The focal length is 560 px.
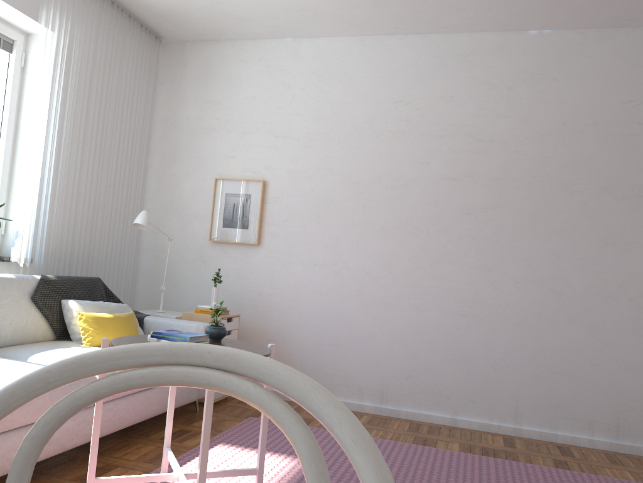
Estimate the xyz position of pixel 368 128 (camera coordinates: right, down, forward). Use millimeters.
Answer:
(370, -955, 4342)

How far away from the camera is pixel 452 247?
4111 millimetres

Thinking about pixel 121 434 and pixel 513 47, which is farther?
pixel 513 47

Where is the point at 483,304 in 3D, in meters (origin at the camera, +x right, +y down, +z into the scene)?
(1.17, 0.39, 4.02)

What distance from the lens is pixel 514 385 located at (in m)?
3.93

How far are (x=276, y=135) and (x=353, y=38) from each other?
979mm

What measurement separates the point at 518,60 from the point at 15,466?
429cm

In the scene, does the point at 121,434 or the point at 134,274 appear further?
the point at 134,274

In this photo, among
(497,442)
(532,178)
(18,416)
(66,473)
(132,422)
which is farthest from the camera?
(532,178)

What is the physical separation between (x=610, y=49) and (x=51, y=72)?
380 centimetres

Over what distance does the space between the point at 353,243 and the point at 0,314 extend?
241 cm

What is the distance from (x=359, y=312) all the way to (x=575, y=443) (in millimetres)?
1731

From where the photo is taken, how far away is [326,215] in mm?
4386

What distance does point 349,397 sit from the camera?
13.9ft

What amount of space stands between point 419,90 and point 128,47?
228 centimetres

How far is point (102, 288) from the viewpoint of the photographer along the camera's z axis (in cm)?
385

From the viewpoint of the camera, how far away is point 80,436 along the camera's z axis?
2.54 m

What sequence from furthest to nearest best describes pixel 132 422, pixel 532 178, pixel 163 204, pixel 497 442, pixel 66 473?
pixel 163 204 > pixel 532 178 > pixel 497 442 > pixel 132 422 > pixel 66 473

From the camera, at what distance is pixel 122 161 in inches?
172

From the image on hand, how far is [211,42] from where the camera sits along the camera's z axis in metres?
4.77

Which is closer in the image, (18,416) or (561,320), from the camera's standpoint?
(18,416)

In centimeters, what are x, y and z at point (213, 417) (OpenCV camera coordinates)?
(-71, 109, 366)

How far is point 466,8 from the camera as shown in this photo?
383cm
